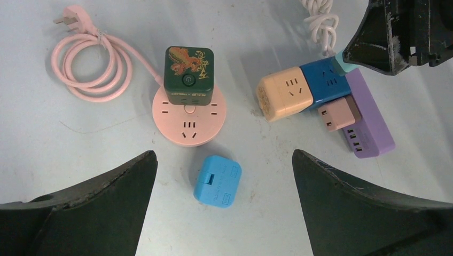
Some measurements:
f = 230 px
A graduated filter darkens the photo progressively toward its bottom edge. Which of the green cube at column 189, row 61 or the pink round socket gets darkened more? The pink round socket
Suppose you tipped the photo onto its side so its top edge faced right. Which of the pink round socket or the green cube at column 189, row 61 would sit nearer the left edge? The pink round socket
